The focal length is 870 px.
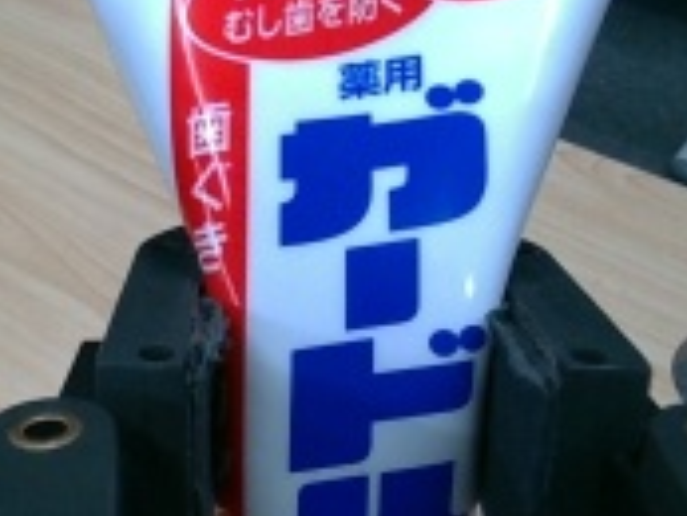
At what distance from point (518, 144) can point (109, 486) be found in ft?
0.16

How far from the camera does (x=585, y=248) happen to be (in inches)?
13.40

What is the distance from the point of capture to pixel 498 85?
0.264ft

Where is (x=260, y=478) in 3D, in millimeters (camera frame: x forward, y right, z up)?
(87, -9, -22)

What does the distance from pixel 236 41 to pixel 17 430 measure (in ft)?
0.12

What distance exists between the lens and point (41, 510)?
6.0 cm

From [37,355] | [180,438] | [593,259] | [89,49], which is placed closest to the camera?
[180,438]

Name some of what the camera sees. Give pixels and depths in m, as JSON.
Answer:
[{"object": "tube", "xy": [359, 188], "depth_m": 0.081}]

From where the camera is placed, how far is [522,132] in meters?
0.08

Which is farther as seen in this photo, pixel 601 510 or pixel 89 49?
pixel 89 49

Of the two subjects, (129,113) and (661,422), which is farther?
(129,113)

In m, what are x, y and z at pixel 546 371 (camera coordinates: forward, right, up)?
(0.078, 0.018, -0.010)

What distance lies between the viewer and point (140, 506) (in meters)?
0.08

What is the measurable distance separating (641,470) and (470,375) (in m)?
0.02

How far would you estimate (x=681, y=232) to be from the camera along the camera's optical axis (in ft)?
1.14

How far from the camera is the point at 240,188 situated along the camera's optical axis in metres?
0.08

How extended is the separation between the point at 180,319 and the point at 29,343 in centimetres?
24.2

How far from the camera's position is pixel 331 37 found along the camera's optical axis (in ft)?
0.25
